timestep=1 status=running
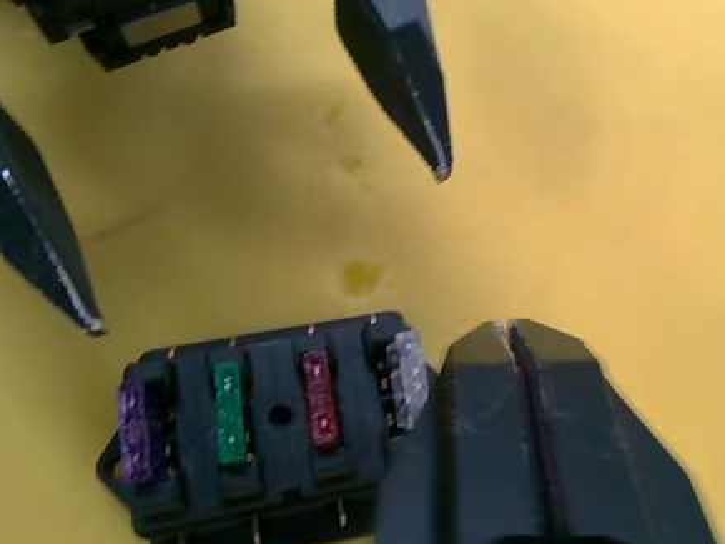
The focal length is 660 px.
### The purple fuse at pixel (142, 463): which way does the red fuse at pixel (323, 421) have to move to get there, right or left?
left

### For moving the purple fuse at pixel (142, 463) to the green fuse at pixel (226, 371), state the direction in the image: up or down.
up

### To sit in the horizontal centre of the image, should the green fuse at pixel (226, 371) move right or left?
right

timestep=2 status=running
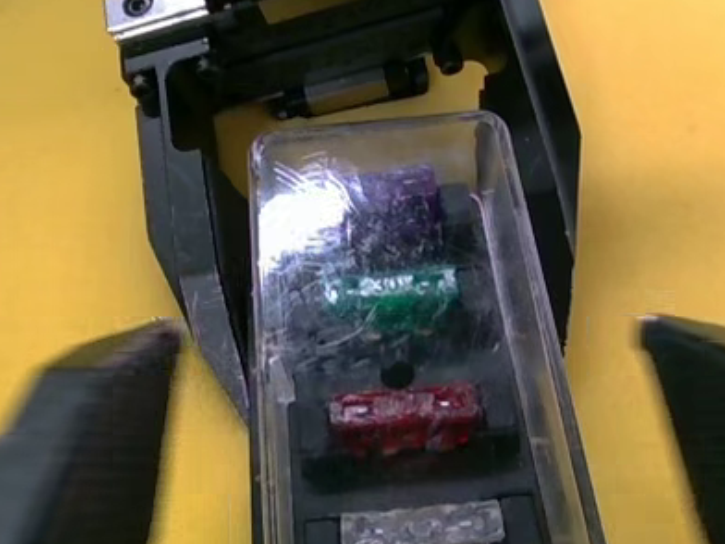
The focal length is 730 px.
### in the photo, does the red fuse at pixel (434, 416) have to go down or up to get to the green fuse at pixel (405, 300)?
up

